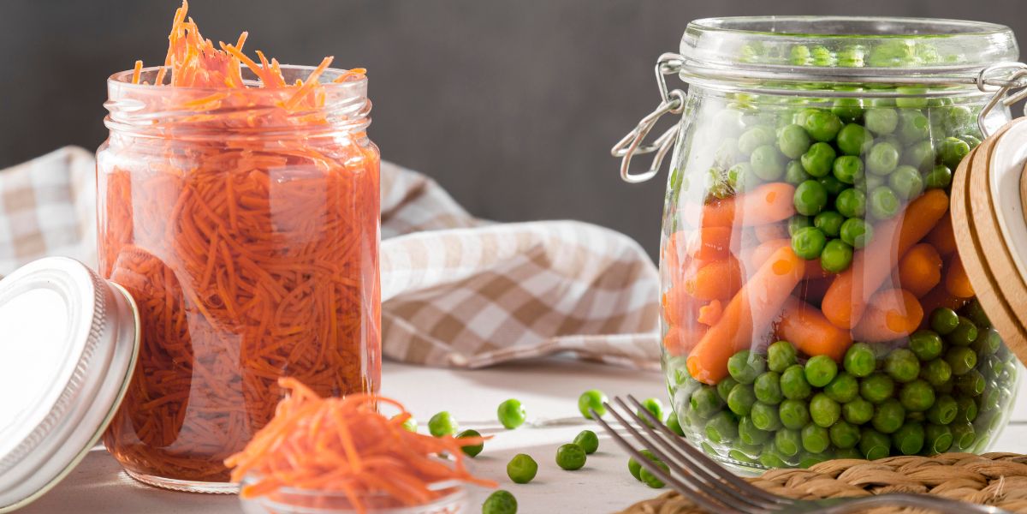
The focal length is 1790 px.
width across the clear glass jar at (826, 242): 9 cm
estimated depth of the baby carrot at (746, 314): 55 cm
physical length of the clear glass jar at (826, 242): 13 cm
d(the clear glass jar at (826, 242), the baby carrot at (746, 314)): 3 cm
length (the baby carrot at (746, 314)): 5 cm
